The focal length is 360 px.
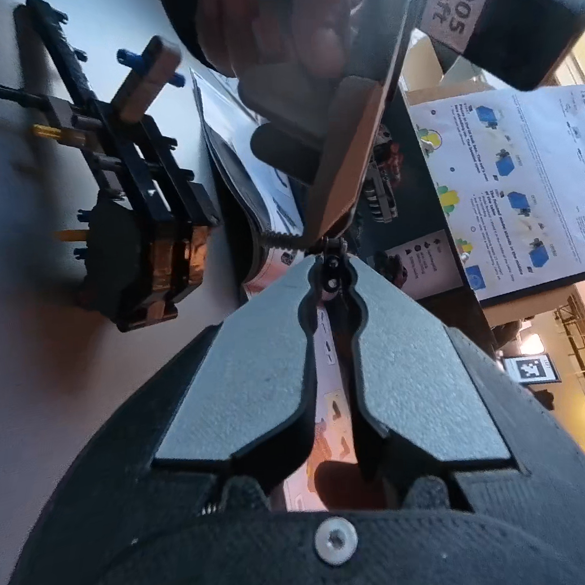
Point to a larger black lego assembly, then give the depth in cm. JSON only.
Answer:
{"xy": [127, 188], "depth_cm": 13.6}

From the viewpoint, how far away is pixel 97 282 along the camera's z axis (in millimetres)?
155

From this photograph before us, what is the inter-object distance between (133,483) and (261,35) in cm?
18.2

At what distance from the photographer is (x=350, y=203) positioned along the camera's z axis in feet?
0.471

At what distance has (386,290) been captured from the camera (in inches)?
4.27

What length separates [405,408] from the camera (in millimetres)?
71

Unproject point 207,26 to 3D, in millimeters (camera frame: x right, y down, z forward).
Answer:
(-39, -127, 178)

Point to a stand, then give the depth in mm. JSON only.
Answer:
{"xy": [546, 188], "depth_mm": 462}

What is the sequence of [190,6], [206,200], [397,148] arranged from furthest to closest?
[397,148] → [190,6] → [206,200]

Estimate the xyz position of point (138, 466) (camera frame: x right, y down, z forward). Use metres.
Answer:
(-0.026, 0.030, 0.066)

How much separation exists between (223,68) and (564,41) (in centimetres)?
17.0

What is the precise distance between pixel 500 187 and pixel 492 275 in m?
0.125

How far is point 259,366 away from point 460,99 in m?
0.550

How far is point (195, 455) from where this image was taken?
0.067 metres

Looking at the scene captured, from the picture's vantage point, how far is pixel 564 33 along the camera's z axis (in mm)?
160

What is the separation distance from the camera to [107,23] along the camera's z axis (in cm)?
23.9

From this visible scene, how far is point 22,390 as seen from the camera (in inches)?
5.45

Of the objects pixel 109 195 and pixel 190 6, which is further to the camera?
pixel 190 6

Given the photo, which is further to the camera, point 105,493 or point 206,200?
point 206,200
